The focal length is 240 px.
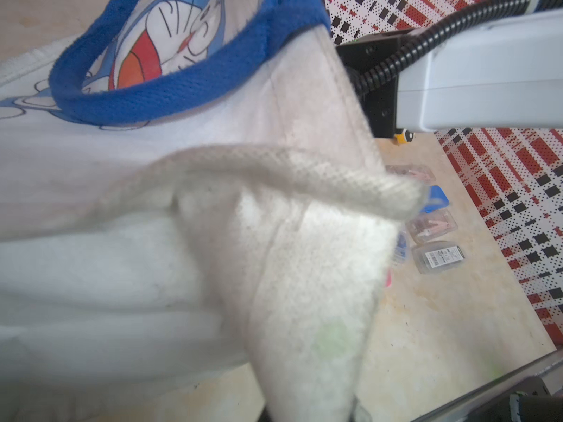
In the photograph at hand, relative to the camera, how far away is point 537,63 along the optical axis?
10.3 cm

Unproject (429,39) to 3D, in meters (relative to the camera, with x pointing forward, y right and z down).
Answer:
(0.118, 0.079, -0.085)

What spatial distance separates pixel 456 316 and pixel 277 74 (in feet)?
1.49

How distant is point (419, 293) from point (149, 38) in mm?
431

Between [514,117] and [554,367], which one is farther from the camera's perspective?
[554,367]

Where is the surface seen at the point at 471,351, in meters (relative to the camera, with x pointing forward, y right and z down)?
(0.342, 0.295, 0.204)

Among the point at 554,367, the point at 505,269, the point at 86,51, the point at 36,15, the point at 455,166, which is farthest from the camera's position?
the point at 455,166

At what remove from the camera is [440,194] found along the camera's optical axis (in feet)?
1.61

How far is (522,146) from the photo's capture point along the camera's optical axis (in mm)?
543

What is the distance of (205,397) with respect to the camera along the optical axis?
209 mm

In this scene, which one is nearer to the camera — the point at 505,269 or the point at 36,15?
the point at 36,15

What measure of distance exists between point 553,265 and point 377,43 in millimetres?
691

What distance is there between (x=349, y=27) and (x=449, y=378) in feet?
2.52

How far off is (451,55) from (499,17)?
0.083 ft

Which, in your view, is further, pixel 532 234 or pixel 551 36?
pixel 532 234

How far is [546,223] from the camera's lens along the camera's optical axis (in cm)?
49.3

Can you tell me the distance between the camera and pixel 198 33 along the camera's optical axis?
16.0 centimetres

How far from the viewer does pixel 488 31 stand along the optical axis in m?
0.11

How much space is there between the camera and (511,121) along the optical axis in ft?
0.39

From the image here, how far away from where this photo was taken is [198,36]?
6.27 inches

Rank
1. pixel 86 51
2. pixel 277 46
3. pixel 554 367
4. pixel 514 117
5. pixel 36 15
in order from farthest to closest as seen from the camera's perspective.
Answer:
pixel 554 367 > pixel 36 15 > pixel 86 51 > pixel 514 117 > pixel 277 46

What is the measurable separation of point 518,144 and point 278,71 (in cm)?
77.5

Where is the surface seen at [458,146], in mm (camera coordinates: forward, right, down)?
(690, 556, -190)
